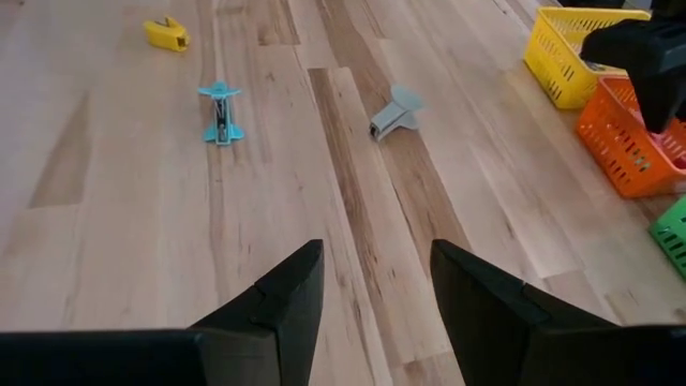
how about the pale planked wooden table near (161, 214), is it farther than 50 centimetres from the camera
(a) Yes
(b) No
b
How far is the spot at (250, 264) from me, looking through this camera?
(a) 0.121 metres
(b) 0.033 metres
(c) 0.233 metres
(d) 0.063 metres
c
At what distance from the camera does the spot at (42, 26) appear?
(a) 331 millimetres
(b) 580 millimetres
a
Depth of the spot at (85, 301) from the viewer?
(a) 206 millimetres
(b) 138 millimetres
a
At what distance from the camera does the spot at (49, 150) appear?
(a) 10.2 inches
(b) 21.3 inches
a
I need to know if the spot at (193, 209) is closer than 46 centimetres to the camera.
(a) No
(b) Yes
b
